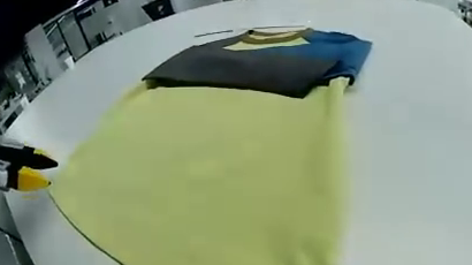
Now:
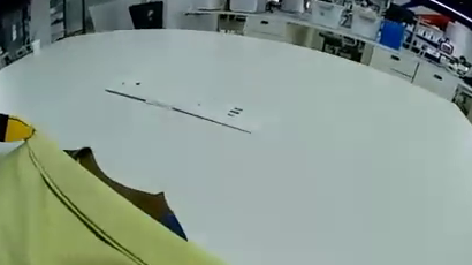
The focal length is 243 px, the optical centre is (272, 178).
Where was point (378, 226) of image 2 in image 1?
[381, 41]
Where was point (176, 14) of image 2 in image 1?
[184, 1]
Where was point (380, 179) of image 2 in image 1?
[380, 31]
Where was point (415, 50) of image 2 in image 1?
out of view
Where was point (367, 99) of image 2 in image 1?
[368, 8]
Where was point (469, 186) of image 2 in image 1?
[443, 34]
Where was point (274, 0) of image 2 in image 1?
out of view
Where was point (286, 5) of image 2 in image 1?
out of view
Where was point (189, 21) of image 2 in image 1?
[198, 4]
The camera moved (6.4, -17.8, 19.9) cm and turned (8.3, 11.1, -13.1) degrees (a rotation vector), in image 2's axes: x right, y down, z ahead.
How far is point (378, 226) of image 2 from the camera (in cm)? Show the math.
In image 1: (381, 41)
Lens distortion: too large to triangulate
Depth: about 19.0 cm
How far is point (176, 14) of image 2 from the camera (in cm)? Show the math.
In image 1: (184, 1)
Lens distortion: too large to triangulate
Depth: about 206.9 cm
